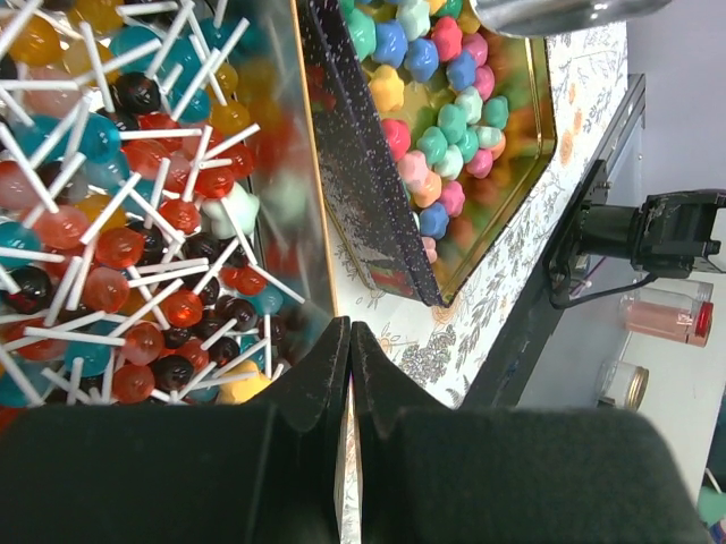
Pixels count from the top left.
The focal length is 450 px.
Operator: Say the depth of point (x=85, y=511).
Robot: About 2.9 cm
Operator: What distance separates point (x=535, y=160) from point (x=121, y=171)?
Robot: About 26.7 cm
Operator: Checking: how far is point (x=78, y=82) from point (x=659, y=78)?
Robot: About 76.2 cm
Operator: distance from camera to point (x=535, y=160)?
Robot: About 31.0 cm
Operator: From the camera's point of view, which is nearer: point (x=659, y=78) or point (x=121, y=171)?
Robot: Point (x=121, y=171)
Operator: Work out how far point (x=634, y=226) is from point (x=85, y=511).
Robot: About 56.7 cm
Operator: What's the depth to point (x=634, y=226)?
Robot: About 48.7 cm
